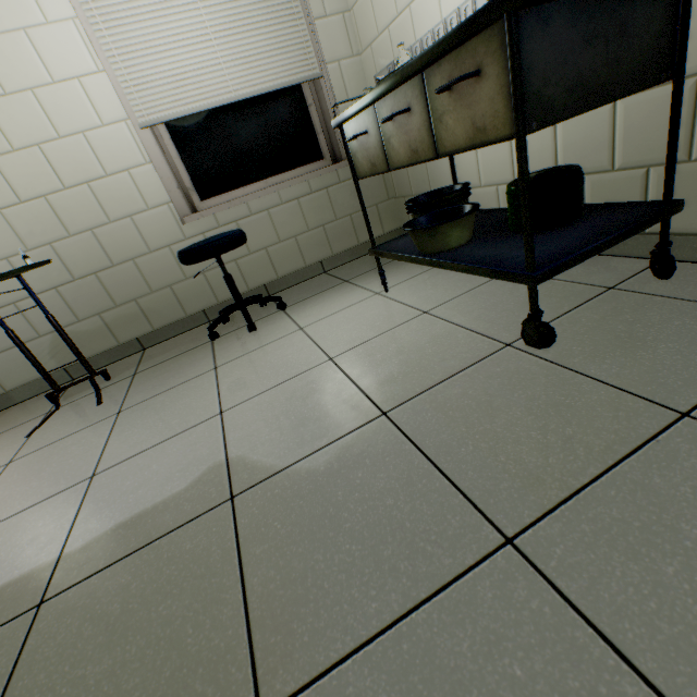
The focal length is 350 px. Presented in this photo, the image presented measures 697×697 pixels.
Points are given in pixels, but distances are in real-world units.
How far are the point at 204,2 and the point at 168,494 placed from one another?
2742mm

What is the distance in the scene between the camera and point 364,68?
2553mm

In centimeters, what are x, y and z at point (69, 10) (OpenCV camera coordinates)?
(-154, -187, 192)

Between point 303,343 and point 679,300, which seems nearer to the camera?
point 679,300

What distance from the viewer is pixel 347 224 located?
9.48 ft

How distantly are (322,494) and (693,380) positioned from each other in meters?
0.94

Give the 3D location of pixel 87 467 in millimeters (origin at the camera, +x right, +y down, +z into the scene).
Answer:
(-1023, 468, 1366)

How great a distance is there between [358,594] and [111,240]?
2593 mm

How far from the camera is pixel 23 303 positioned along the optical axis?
7.38 ft

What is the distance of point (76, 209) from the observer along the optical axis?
220cm

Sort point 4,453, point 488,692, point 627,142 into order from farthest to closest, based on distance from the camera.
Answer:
1. point 4,453
2. point 627,142
3. point 488,692

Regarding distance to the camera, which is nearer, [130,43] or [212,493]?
[212,493]

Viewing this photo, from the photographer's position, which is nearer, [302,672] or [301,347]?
[302,672]

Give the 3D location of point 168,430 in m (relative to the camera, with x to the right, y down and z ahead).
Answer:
(-0.74, 0.34, 1.42)

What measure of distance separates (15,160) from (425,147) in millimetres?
2388

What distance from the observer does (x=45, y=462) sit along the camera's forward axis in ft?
4.98

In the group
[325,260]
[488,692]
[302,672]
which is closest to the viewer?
[488,692]

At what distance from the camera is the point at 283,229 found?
2711 mm

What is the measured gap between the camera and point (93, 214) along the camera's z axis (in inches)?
88.2

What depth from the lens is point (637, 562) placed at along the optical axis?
22.2 inches

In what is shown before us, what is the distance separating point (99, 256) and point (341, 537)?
2.49m

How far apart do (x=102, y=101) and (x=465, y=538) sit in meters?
2.88

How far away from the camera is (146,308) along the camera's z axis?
253 centimetres
